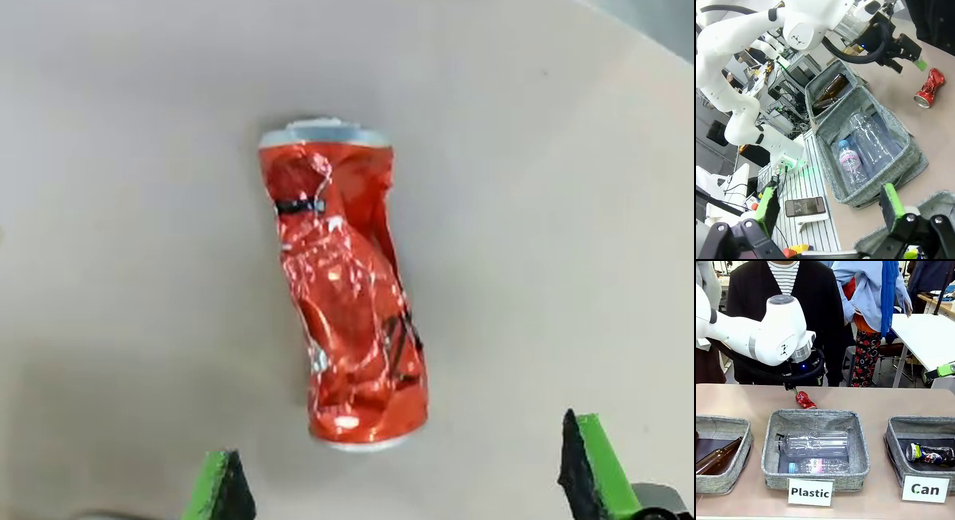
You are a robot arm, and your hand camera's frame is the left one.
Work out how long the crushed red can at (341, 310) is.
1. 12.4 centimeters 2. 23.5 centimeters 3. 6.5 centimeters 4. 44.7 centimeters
1
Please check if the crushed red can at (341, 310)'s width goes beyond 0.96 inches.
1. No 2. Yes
2
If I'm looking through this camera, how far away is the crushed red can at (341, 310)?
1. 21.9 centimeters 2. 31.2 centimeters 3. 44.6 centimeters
1
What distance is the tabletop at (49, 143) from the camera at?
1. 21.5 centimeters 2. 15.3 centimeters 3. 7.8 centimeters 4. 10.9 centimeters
1
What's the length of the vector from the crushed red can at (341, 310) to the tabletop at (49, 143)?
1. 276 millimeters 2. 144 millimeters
2
